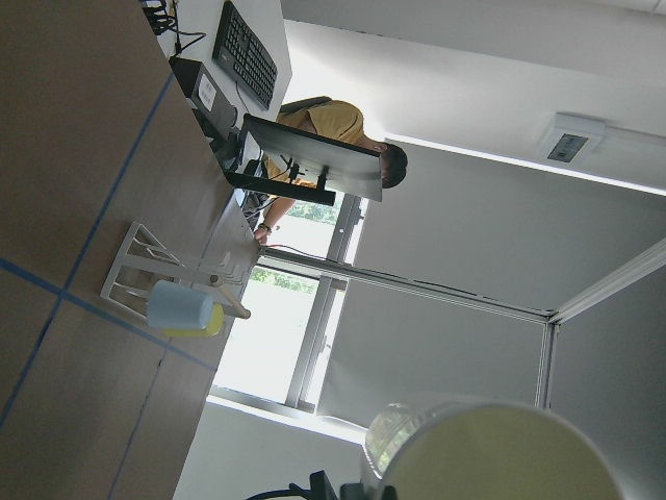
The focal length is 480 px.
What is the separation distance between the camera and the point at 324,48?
7.993 ft

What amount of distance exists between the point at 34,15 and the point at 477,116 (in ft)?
7.926

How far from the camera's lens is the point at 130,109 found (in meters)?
0.721

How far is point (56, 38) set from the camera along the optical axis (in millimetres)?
554

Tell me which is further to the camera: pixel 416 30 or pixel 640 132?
pixel 640 132

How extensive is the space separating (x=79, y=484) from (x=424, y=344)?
1.988 metres

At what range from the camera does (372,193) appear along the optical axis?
4.530 feet

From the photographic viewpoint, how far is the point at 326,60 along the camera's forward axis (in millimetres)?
2527

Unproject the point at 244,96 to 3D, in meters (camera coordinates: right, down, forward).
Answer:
(-0.258, -0.451, 1.396)

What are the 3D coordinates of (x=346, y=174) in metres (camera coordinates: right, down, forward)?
(0.032, -0.202, 1.251)

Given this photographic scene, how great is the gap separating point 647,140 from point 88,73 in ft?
8.609

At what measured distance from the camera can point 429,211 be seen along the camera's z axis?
282.6cm

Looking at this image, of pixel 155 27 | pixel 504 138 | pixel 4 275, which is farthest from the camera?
pixel 504 138

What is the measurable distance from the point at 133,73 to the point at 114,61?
1.85 inches

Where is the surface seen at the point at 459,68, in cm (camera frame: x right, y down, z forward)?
(60.3, -88.4, 231.9)

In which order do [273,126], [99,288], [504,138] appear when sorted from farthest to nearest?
[504,138] > [273,126] > [99,288]

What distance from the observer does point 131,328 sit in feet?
2.871

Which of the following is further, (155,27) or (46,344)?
(155,27)

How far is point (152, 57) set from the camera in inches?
29.30

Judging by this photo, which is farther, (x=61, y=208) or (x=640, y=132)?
(x=640, y=132)

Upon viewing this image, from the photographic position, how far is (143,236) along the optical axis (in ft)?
2.742

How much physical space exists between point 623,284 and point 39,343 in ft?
3.606

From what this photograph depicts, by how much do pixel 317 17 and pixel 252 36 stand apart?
1134 mm
